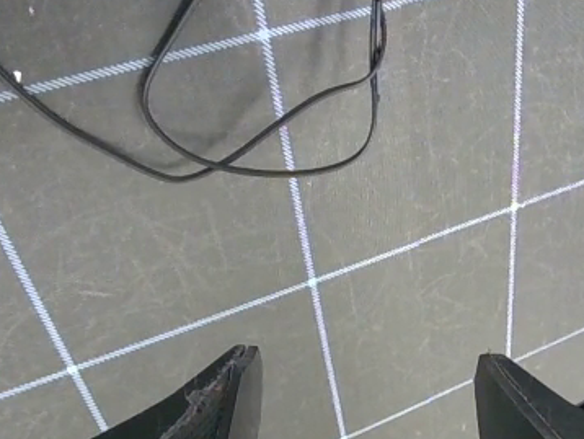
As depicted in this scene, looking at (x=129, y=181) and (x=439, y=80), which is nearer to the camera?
(x=129, y=181)

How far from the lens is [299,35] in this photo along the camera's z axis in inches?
9.40

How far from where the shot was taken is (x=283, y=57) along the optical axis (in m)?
0.24

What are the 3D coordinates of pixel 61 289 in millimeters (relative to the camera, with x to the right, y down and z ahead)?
(-85, 27, 250)

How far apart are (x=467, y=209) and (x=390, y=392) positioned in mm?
110

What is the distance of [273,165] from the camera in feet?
0.84

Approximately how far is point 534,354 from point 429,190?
152 millimetres

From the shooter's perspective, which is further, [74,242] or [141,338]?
[141,338]

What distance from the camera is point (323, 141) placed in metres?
0.26

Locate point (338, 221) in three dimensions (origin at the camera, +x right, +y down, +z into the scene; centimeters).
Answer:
(2.1, 0.1, 27.9)

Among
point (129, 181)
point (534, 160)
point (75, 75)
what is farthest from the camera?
point (534, 160)

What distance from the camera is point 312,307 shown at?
0.968ft

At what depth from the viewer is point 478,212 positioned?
1.000ft

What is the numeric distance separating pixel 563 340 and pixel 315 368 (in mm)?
168

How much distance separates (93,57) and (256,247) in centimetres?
9.4

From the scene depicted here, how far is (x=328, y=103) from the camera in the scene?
254mm

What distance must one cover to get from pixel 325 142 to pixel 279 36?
45 millimetres

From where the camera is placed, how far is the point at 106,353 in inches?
10.57

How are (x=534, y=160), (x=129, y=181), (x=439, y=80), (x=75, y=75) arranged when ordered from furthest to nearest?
(x=534, y=160) > (x=439, y=80) > (x=129, y=181) > (x=75, y=75)

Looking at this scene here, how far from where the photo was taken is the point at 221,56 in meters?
0.23

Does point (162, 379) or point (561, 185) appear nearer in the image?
point (162, 379)

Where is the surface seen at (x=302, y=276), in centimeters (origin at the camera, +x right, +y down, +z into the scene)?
(0.5, 2.5, 28.5)

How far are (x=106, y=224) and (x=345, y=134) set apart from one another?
0.10 meters
